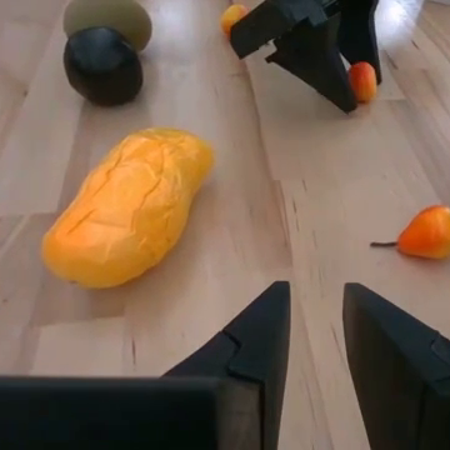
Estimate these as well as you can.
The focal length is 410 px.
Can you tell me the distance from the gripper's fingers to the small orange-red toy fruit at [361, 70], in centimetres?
27.9 centimetres.
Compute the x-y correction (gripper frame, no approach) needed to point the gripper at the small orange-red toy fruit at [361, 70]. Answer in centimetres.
Right by 5.2 centimetres and up by 6.0 centimetres.
